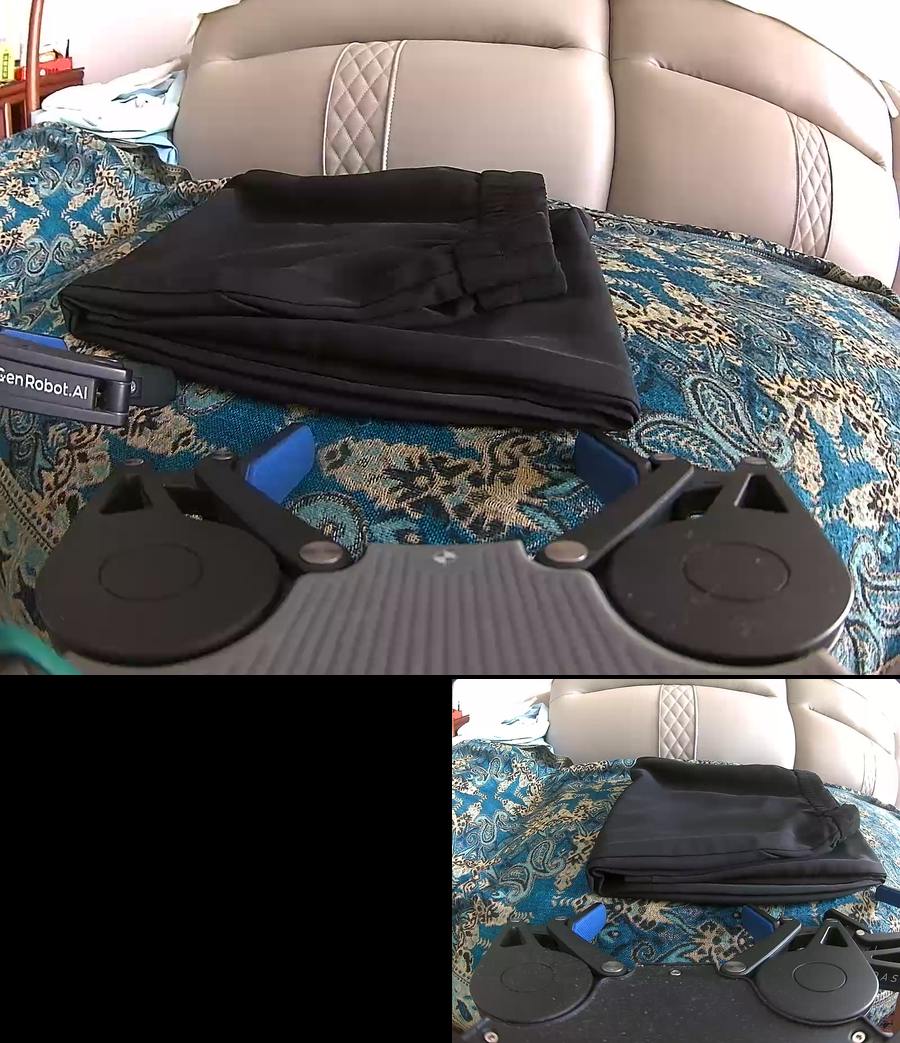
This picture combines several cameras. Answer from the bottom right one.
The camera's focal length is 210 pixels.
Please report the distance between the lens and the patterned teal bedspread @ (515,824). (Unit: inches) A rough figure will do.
10 in from the camera.
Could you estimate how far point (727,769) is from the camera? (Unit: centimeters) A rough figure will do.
Somewhere near 26 cm.
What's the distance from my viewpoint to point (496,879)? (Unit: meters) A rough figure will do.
It's about 0.17 m away.
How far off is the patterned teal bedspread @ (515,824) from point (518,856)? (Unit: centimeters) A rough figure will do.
It's about 12 cm.
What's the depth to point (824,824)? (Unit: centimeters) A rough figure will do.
About 18 cm.
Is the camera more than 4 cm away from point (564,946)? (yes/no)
yes
